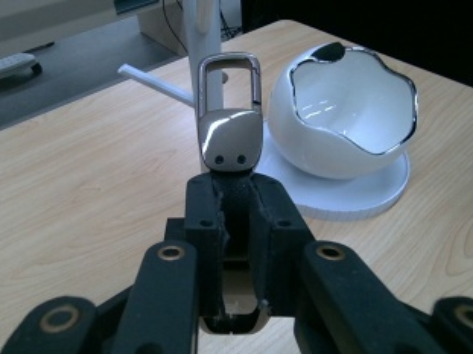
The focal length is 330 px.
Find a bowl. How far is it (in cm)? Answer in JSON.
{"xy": [341, 108], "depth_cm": 35.6}
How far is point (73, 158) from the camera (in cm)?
39.7
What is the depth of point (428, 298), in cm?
25.9
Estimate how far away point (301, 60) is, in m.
0.30
